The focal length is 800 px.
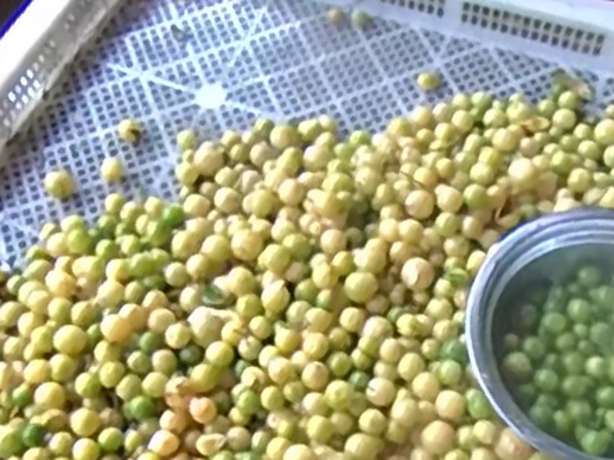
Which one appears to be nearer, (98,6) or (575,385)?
(575,385)

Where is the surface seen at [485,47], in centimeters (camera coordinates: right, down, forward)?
(13.5, -13.7, 60.2)

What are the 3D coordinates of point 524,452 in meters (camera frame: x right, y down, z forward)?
(0.115, 0.118, 0.413)

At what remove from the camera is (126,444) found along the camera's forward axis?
17.57 inches

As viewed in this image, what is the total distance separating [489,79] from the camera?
584 millimetres

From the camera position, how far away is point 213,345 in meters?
0.470

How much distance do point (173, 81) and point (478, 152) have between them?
23.6cm

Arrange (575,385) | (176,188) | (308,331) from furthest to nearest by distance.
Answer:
(176,188)
(308,331)
(575,385)

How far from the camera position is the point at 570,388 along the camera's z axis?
16.38 inches

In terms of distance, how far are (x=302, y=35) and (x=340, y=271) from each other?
23.4cm

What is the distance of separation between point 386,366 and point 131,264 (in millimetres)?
167

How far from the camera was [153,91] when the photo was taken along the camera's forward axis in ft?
1.981

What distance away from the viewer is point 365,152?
544mm

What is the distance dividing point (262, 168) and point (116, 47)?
0.573 feet

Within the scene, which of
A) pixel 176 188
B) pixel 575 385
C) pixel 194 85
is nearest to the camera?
pixel 575 385

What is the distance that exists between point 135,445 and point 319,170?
0.212m

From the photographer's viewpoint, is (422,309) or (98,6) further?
(98,6)

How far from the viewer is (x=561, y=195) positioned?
20.25 inches

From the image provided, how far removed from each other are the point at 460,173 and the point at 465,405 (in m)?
0.156

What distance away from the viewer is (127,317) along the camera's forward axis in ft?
1.559

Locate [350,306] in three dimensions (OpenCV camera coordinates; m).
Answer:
(0.026, 0.045, 0.474)

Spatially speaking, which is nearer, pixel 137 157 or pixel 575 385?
pixel 575 385

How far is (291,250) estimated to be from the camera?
48.8cm
